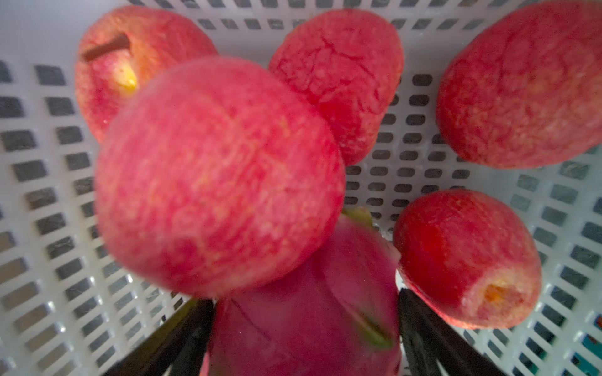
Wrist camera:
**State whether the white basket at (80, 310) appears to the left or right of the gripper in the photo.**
Left

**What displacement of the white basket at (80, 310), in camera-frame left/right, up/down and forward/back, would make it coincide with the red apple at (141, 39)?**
Right: 50 mm, up: 99 mm, back: 28 mm

